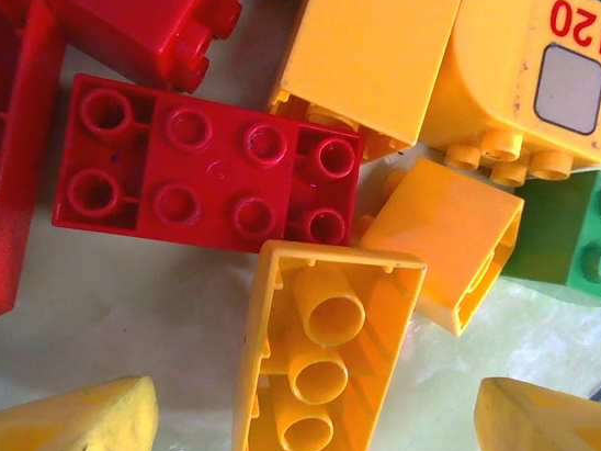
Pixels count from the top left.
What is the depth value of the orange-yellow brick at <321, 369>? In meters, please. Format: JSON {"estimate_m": 0.092}
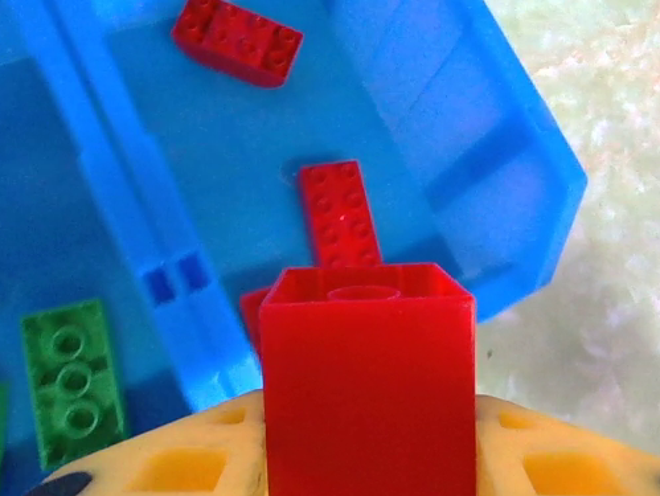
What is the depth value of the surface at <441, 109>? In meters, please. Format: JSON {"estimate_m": 0.249}
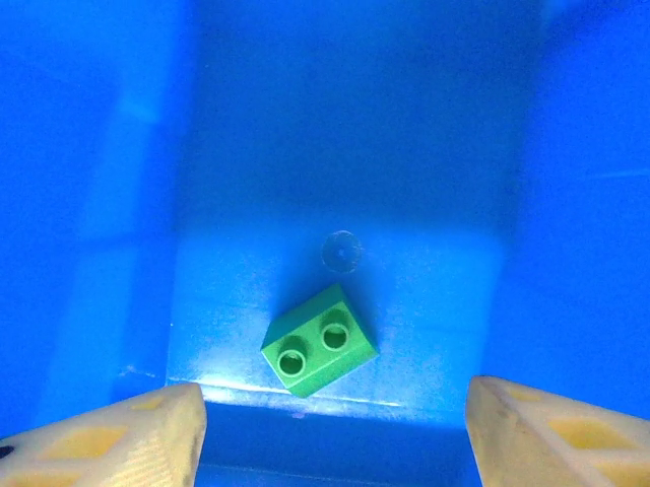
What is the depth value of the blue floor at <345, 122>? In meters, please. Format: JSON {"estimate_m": 0.148}
